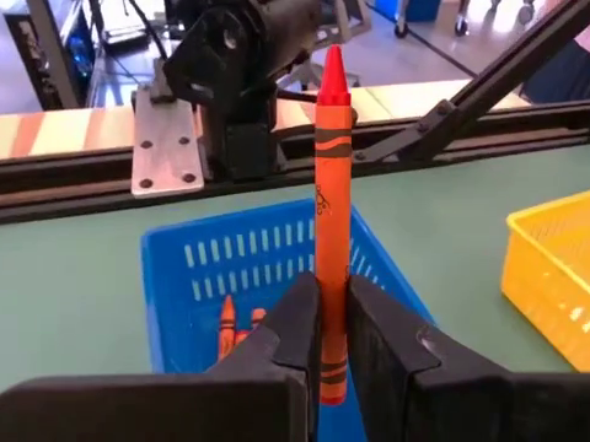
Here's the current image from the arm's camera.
**Distance, the surface at <285, 211> to the surface at <450, 388>, in millimetres? A rough figure will do. Don't use digits.**
One hundred seventy-two millimetres.

**Where in the image can you see an orange-red crayon?**
<328, 210>

**Which of the two, the surface at <428, 44> or the surface at <146, 220>, is further from the camera?**
The surface at <428, 44>.

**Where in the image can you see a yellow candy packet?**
Not in frame.

